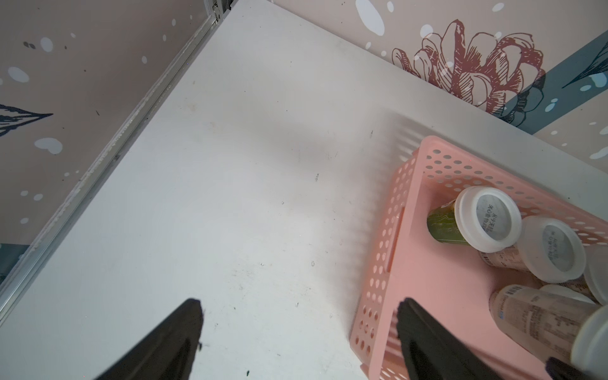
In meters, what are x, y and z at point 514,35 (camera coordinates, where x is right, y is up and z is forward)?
(0.307, 0.201, 0.305)

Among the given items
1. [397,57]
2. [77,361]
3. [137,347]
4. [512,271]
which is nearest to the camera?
[137,347]

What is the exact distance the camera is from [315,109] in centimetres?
33.9

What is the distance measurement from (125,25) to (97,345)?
35.7 centimetres

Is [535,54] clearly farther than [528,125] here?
No

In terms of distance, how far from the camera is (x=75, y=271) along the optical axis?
0.235 meters

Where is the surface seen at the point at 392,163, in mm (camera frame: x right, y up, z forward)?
(144, 32, 334)

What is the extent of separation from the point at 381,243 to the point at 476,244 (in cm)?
10.0

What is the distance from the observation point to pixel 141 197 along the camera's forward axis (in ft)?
0.870

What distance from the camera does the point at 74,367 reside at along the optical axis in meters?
0.213

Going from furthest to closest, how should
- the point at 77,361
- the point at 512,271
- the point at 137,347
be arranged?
the point at 512,271 → the point at 77,361 → the point at 137,347

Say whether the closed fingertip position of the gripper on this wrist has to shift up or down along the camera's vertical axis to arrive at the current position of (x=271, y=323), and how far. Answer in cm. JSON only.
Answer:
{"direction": "down", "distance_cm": 10.1}

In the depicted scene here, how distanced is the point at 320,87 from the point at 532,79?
33.8 cm

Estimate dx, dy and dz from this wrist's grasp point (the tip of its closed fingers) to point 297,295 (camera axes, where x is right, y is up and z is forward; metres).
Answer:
(-0.004, -0.076, 0.167)

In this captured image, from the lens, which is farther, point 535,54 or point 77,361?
point 535,54

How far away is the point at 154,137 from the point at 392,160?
345mm

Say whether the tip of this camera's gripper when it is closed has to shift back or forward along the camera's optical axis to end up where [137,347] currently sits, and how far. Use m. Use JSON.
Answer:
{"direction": "back", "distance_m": 0.027}

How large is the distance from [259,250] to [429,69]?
40.6 centimetres

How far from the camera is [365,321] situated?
0.771 feet

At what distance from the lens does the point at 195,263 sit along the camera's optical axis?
255mm

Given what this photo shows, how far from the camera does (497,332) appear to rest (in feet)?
0.941

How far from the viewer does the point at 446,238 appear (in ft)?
0.924

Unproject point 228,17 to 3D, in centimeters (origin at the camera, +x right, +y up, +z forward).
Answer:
(-12.2, 26.6, 36.1)

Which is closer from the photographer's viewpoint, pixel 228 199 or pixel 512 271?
pixel 228 199

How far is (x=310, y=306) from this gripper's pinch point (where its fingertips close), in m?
0.188

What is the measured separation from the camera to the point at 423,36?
1.134 ft

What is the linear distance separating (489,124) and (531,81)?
74 millimetres
